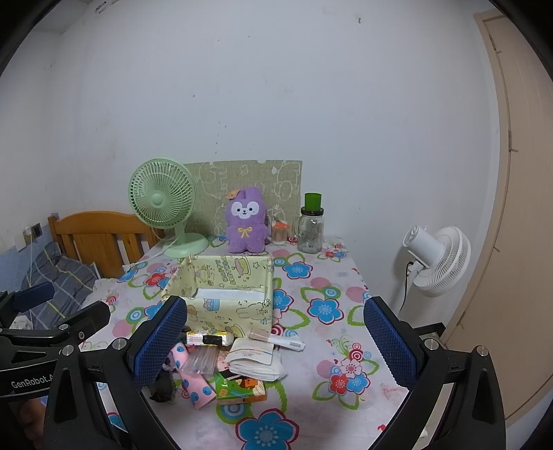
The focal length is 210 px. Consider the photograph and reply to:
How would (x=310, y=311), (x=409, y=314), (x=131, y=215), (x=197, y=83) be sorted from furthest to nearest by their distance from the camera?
(x=409, y=314)
(x=131, y=215)
(x=197, y=83)
(x=310, y=311)

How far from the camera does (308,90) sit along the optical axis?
1.957ft

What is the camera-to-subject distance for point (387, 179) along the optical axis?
2.325ft

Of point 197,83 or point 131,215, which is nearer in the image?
point 197,83

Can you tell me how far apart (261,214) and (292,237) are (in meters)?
0.167

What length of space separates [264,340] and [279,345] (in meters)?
0.046

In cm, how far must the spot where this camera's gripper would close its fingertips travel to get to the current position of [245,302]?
21.4

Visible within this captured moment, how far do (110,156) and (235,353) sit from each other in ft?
3.078

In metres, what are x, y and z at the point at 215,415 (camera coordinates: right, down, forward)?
(-0.086, 0.258, 0.220)

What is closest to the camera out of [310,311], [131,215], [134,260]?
[310,311]

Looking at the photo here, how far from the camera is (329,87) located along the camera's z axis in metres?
0.587

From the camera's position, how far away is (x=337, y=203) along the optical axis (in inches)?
29.78

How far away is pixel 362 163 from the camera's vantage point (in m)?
0.693

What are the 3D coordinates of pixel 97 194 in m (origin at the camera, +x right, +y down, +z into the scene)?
(-0.847, -0.204, 0.743)

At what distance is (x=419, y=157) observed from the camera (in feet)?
2.171

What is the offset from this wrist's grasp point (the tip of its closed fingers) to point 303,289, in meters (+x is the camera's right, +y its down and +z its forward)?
(0.069, 0.092, 0.380)

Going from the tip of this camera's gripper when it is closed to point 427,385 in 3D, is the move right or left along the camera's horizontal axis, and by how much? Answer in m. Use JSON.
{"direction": "right", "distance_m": 0.049}

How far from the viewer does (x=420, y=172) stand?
685 mm

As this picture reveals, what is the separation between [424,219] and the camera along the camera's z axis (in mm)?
761

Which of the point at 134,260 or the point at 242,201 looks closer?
the point at 242,201

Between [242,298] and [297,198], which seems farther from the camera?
[297,198]

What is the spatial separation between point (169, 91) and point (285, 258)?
749mm

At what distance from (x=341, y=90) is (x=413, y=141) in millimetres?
342

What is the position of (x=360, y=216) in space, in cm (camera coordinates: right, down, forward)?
(33.0, -8.1, 77.1)

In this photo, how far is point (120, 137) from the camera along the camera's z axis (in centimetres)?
64.9

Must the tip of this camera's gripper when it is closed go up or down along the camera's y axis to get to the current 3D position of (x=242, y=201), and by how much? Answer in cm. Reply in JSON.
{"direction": "up", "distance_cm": 15.5}

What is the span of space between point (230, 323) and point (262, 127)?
611 millimetres
